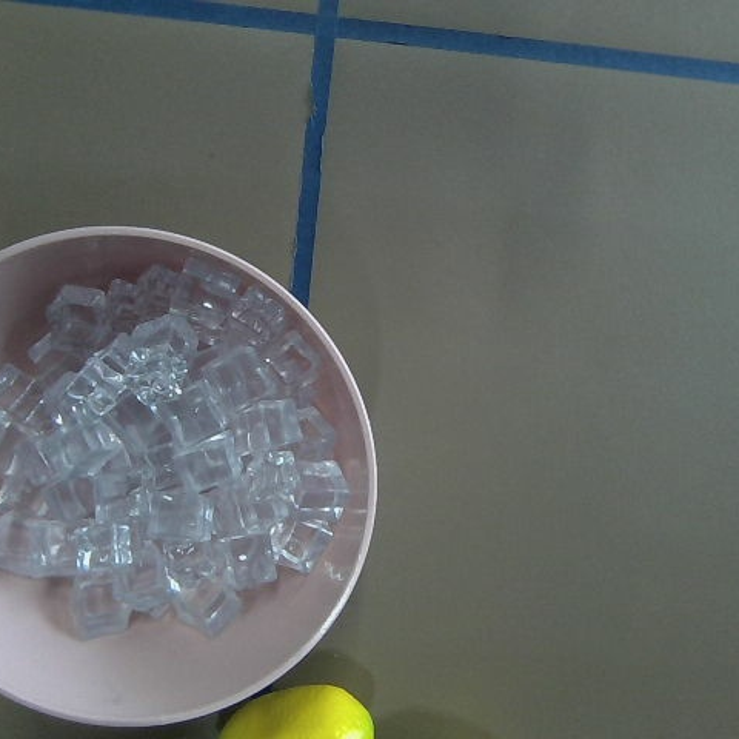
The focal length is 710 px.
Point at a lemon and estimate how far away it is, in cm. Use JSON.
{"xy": [308, 712], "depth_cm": 35.8}
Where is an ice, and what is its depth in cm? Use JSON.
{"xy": [100, 615], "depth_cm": 33.5}
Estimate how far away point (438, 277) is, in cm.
37.0
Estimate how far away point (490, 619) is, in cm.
38.8
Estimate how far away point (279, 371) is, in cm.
31.7
